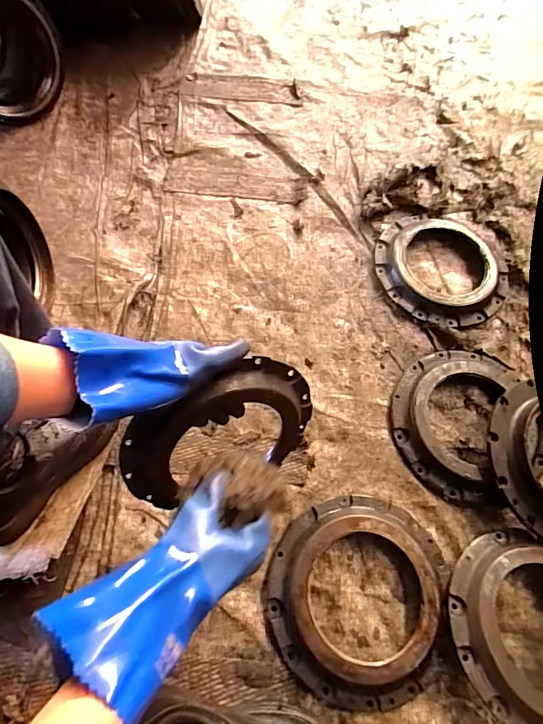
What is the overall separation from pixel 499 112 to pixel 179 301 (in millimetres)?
819

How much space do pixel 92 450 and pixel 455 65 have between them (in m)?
1.109

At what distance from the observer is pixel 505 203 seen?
858 mm

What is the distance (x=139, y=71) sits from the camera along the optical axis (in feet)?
3.129

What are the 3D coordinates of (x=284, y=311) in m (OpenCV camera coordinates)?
(0.023, -0.088, 0.750)

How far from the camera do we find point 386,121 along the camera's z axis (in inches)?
36.45

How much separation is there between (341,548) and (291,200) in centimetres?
61.7

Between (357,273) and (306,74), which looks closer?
(357,273)

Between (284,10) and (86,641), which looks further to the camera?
(284,10)

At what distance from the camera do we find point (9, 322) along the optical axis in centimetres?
33.1

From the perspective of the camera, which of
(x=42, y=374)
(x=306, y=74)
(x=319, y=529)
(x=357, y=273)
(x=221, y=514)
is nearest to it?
(x=42, y=374)

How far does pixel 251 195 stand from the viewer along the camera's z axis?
0.829m

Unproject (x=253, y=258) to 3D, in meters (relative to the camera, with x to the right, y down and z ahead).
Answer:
(-0.033, -0.186, 0.781)

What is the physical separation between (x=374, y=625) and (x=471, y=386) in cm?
38.9

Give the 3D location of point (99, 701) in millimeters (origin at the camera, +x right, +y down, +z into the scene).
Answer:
(-111, 220, 281)

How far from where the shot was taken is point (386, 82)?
3.158 feet

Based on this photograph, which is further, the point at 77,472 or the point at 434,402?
the point at 434,402

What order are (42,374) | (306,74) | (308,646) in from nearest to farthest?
1. (42,374)
2. (308,646)
3. (306,74)

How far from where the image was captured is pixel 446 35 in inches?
39.82

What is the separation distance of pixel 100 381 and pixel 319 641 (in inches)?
16.93

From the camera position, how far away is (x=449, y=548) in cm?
61.9

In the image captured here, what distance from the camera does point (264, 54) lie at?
0.977 metres

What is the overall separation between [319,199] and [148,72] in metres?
0.488
